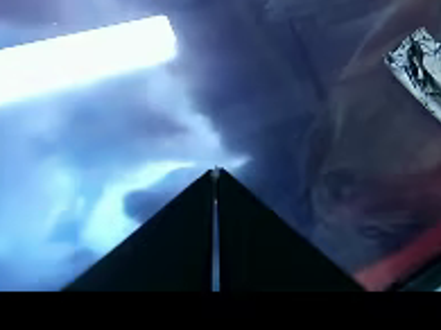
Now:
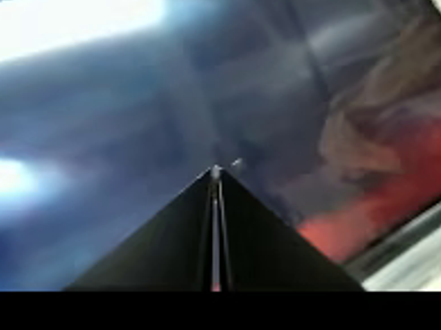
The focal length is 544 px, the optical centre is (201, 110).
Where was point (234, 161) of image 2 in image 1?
hidden
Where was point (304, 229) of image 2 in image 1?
hidden
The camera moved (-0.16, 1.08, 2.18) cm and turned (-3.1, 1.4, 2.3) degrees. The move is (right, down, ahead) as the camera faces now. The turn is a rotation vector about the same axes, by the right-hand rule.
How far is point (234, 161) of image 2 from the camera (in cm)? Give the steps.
Match in image 1: hidden, so can't triangulate
Depth ~ 51.0 cm
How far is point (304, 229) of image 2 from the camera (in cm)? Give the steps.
Match in image 1: hidden, so can't triangulate
Depth ~ 52.5 cm
